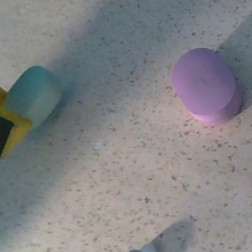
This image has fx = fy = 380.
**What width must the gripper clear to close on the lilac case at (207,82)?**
4.1 centimetres

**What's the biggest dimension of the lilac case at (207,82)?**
5.9 centimetres

